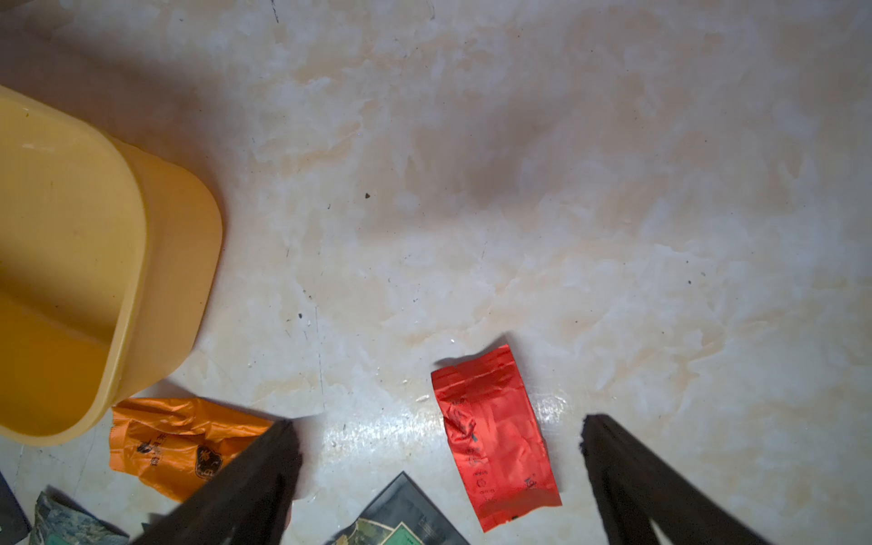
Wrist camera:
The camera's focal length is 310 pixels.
[INFO] required lateral move for the yellow storage box located at <110, 220>: left
[INFO] the yellow storage box located at <110, 220> ahead of fingertips along the gripper's pointing direction: 15.0 cm
